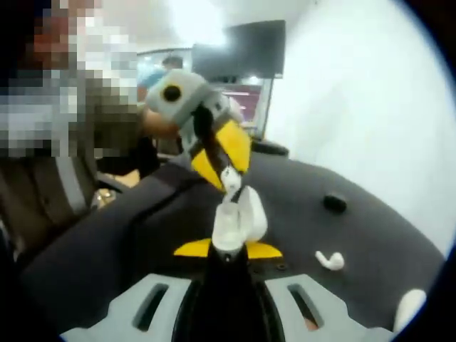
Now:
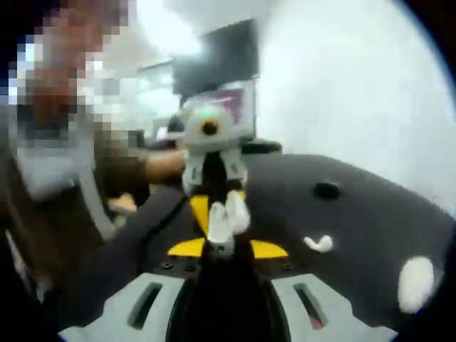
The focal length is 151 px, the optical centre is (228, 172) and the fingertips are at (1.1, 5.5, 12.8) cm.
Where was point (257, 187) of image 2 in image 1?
[263, 188]
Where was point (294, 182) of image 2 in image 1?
[300, 189]
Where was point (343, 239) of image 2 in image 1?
[351, 259]
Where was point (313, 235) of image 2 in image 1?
[324, 250]
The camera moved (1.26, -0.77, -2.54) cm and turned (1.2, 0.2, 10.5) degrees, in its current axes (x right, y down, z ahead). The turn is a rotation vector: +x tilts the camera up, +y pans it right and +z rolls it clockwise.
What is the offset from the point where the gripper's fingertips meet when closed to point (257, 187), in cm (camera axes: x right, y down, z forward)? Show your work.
In image 1: (263, 188)
Lens distortion: small
With the camera's turn undone = (263, 188) rotated by (-1.2, -0.2, -10.5) degrees = (265, 185)
Disparity in x = 265 − 257 = 8 px, too small to triangulate
Depth ≈ 30.8 cm
Right of the camera ≈ 6.1 cm
Down from the camera ≈ 3.2 cm
Offset = (right, down, depth) − fingertips = (6.1, 3.2, 30.8) − (1.1, 5.5, 12.8) = (5.0, -2.3, 18.0) cm
Between the fingers? no
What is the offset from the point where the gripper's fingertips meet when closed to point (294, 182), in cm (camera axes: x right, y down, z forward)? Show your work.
In image 1: (300, 189)
Lens distortion: too large to triangulate
Depth ≈ 33.4 cm
Right of the camera ≈ 15.8 cm
Down from the camera ≈ 2.3 cm
Offset = (right, down, depth) − fingertips = (15.8, 2.3, 33.4) − (1.1, 5.5, 12.8) = (14.7, -3.2, 20.6) cm
Between the fingers? no
